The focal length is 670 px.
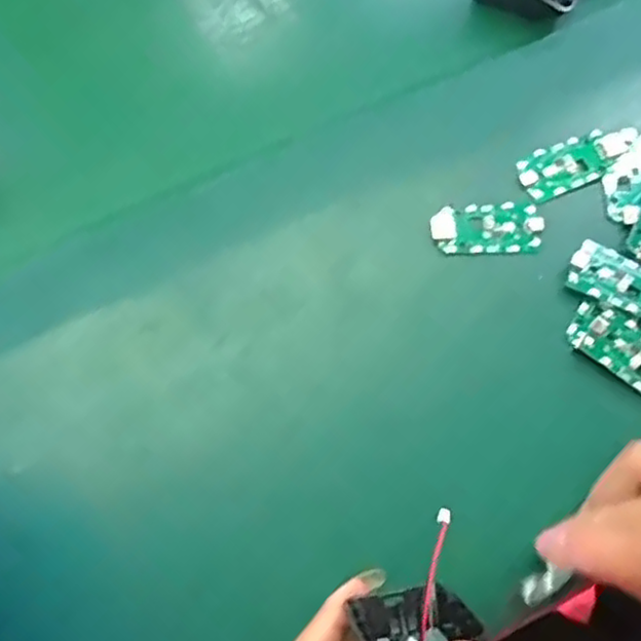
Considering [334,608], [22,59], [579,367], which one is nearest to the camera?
[334,608]

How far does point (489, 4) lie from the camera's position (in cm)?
46.2

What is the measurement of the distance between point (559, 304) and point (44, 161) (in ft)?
1.762

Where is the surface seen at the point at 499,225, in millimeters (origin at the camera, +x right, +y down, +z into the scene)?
(107, -57, 402)

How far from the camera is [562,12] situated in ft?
1.446

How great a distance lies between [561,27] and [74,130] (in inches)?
18.67

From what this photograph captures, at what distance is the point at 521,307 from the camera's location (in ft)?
1.301

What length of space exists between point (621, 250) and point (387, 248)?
0.446 feet

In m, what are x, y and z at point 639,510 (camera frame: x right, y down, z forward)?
(0.139, 0.082, 0.293)

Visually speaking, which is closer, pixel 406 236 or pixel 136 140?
pixel 406 236

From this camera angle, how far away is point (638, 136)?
16.49 inches

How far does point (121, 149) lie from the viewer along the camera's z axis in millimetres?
704

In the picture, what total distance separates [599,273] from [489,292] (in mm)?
62

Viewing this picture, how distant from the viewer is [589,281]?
38.4cm

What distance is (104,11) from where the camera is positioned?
65.1 centimetres

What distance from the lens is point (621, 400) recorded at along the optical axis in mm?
376

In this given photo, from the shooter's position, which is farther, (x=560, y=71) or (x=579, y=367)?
(x=560, y=71)

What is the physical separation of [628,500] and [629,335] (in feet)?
0.356

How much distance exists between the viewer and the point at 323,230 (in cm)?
42.9

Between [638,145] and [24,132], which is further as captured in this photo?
[24,132]

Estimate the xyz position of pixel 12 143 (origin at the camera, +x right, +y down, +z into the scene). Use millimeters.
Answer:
(-309, -178, 677)

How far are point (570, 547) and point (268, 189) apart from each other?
274 millimetres

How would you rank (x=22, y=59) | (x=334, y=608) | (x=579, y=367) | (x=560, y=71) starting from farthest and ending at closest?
(x=22, y=59) > (x=560, y=71) > (x=579, y=367) > (x=334, y=608)
